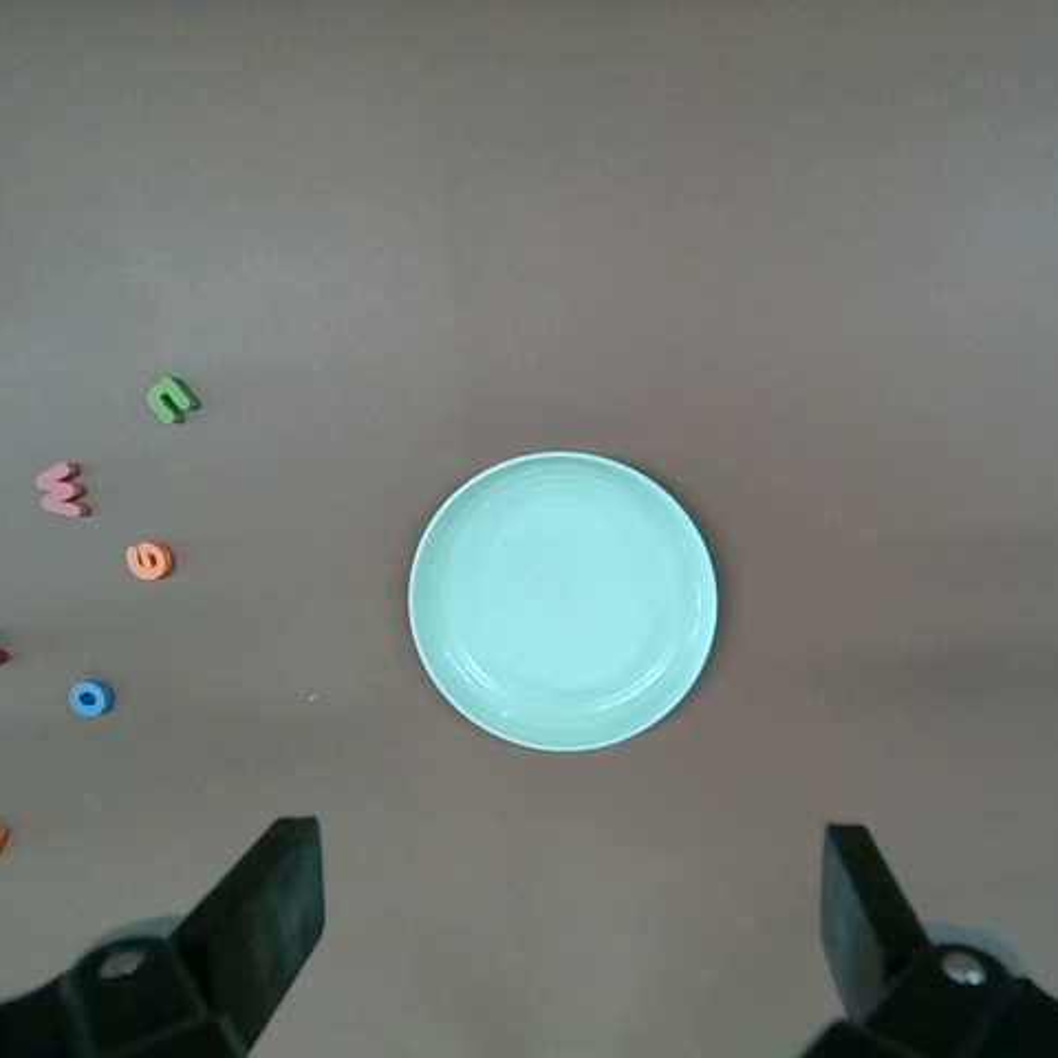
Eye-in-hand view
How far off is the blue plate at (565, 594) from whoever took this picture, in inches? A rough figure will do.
Estimated at 22 inches.
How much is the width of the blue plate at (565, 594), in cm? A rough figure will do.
I'd put it at 20 centimeters.
